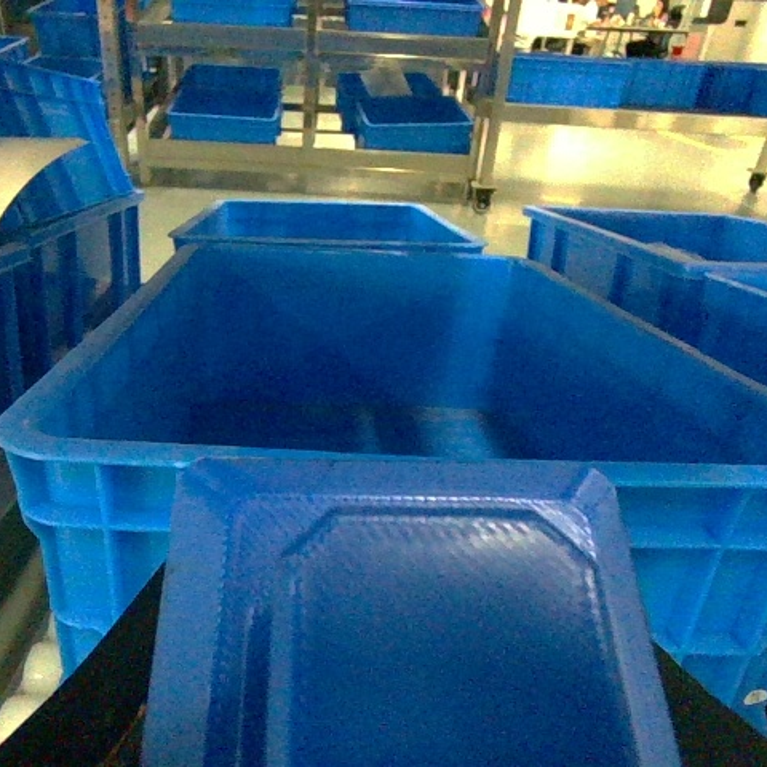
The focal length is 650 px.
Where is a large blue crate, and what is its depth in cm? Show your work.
Position in the image: (307, 566)
Edge pixels: (160, 612), (643, 612)
Span in the image = 643 - 160 = 483 px
Real span ~ 4.8 cm
Depth = focal length * real span / span in the image = 650 * 4.8 / 483 = 6.5 cm
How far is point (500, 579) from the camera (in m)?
0.065
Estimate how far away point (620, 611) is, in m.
0.064
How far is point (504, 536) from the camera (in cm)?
6.6
